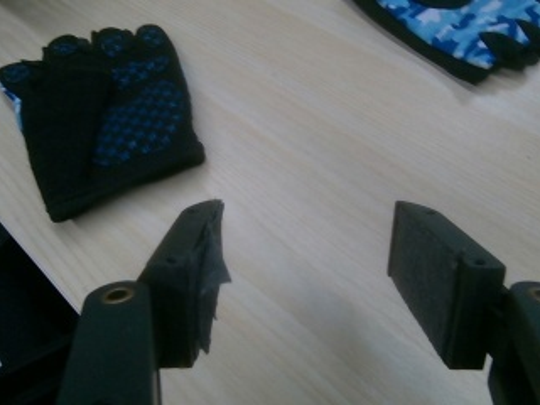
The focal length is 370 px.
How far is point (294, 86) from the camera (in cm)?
19.3
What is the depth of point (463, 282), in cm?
6.9
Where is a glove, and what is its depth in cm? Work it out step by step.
Location: (103, 95)
Edge pixels: (25, 142), (184, 82)
Apparent span = √((184 − 25)² + (142 − 82)²) = 170 px
Physical span ≈ 7.8 cm
Depth = focal length × physical span ÷ apparent span = 370 × 7.8 ÷ 170 = 17.0 cm
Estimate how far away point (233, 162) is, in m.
0.171
